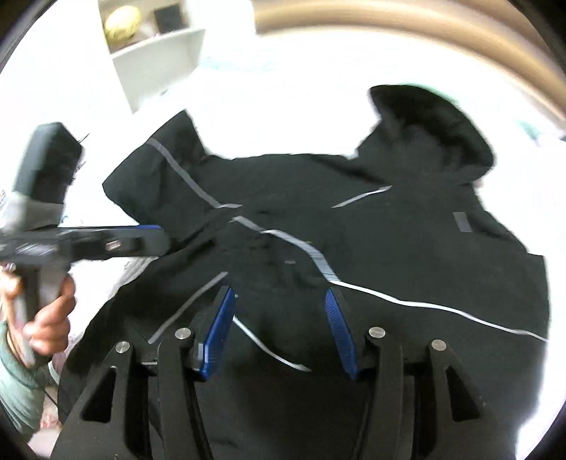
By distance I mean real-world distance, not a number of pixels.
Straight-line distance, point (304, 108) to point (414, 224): 17.1 inches.
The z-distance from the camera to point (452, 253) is 7.6 inches.
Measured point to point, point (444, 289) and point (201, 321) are 8.5 inches apart.
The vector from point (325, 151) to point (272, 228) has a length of 8.6 inches.
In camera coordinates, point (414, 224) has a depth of 8.8 inches.
